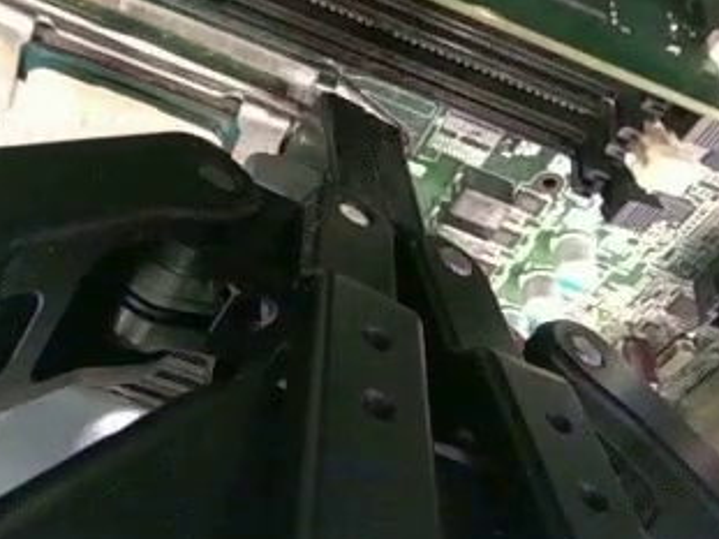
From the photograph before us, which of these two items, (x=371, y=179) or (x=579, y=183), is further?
(x=579, y=183)

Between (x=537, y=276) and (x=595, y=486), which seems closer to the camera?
(x=595, y=486)

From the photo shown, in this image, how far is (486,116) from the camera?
0.536 ft

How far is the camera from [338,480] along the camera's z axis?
72mm

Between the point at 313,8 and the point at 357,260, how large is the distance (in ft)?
0.204

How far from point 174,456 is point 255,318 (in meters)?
0.037

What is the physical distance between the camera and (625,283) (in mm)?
196

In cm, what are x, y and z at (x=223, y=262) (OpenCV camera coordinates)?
(-1.7, -0.1, 11.1)

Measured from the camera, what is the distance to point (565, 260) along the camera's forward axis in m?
0.184

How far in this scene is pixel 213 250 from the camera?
4.32 inches

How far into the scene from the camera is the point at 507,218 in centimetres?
18.5

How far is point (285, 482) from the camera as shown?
7.4 centimetres

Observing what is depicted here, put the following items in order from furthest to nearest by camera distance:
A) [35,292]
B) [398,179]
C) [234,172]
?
[398,179] > [234,172] > [35,292]

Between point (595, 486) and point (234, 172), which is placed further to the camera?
point (234, 172)

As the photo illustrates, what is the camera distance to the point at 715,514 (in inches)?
4.01

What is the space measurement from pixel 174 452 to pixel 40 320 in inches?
1.06

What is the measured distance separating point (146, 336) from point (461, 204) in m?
0.084

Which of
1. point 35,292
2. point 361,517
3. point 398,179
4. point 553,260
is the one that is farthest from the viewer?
point 553,260

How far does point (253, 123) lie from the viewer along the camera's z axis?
16.9 cm

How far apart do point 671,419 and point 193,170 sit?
0.216 ft

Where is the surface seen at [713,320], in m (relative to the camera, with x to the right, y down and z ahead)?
(0.068, 0.010, 0.185)

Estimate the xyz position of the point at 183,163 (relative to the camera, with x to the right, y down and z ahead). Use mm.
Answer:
(-22, -13, 112)
